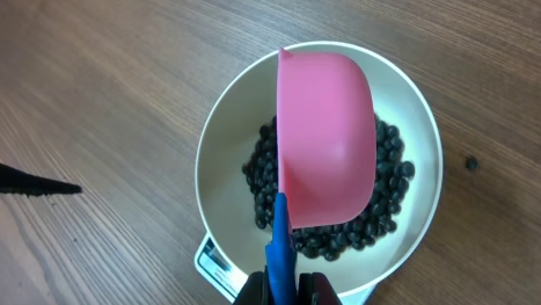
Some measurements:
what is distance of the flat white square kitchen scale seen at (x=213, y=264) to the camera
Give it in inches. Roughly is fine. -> 14
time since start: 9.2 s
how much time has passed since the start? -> 9.2 seconds have passed since the start.
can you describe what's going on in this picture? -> a pink scoop with a blue handle is being held over a white bowl with small dark round pieces in it. the bowl sits on a flat white device on a wooden surface. a dark pointed object pokes in from the left, and one dark piece lies on the table to the right.
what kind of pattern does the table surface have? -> streaky brown wood grain
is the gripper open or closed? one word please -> closed
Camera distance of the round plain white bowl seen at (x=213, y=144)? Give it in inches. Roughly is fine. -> 11
